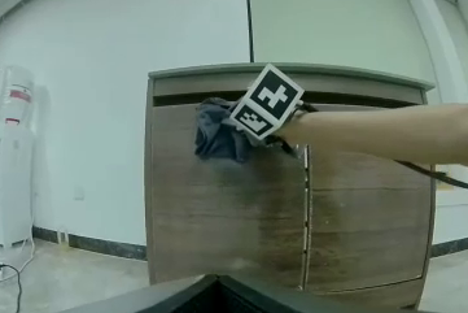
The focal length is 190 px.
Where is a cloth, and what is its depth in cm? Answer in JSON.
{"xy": [217, 130], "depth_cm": 41.5}
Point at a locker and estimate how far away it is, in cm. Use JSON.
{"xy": [223, 224], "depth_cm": 43.6}
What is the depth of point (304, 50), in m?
1.071
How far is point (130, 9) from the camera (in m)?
1.082
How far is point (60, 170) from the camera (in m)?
1.149
